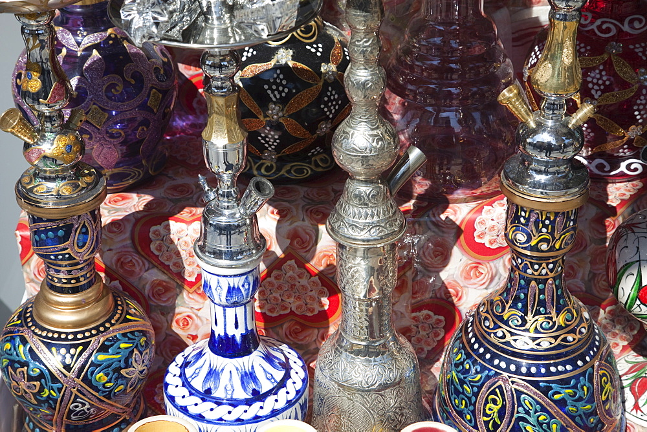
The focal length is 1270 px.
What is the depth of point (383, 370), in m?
1.155
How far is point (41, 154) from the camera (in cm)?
111.7
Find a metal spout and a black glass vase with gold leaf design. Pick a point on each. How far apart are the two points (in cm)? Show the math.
Metal spout: pixel (405, 169), depth: about 113.3 cm
Black glass vase with gold leaf design: pixel (294, 102), depth: about 126.6 cm
Offset across the image: about 12.5 cm
Depth offset = 126.6 - 113.3 = 13.3 cm
Distance = sqrt(offset across the image^2 + depth offset^2) = sqrt(12.5^2 + 13.3^2) = 18.3 cm
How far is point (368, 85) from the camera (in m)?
1.060
